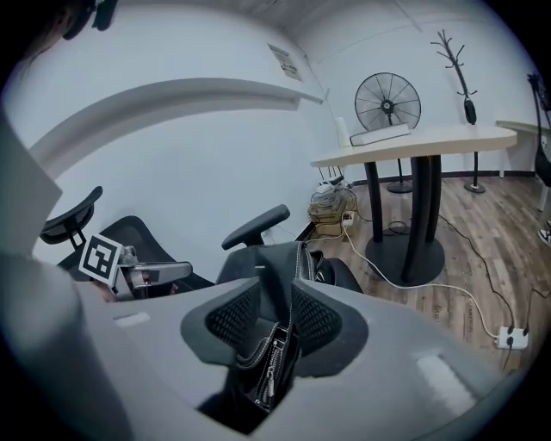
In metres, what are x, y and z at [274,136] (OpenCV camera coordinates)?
(-0.021, -0.726, 1.037)

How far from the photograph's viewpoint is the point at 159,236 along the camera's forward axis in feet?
1.74

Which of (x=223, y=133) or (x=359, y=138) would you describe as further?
(x=223, y=133)

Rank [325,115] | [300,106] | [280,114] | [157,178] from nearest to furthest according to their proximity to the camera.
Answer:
[157,178] < [280,114] < [300,106] < [325,115]

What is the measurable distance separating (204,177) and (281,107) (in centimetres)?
109.6

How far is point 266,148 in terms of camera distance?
0.98 m

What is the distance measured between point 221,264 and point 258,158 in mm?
797

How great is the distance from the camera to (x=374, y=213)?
778 mm

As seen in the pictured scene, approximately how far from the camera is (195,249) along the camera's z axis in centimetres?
65.5

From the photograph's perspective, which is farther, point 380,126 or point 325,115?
point 325,115

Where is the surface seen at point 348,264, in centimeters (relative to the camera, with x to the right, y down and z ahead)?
(51.3, 33.0, 83.7)

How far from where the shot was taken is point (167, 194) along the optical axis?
0.55 m

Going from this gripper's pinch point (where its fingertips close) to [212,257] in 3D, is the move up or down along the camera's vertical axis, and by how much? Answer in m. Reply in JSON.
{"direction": "down", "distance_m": 0.183}

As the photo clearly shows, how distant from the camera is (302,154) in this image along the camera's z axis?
1.30m

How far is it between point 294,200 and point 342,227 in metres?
0.51

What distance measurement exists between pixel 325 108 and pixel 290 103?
73.1cm

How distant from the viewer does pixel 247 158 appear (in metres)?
0.87

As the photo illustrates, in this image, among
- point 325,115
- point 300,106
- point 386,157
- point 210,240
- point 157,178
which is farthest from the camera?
point 325,115

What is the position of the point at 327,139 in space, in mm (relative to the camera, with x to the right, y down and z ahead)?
(707, -1108, 1577)

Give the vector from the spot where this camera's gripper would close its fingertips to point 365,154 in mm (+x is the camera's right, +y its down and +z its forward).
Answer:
(210, -200, 140)

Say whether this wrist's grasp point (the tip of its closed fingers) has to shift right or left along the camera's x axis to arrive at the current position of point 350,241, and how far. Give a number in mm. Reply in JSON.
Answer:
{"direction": "right", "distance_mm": 634}

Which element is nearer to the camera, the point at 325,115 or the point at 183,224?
the point at 183,224

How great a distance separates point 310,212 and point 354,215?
43.2cm

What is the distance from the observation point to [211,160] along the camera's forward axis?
2.319 ft

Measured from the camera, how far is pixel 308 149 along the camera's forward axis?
138.2 cm

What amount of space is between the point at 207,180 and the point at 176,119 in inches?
16.63

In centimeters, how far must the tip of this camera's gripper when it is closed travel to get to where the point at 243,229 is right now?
30.2
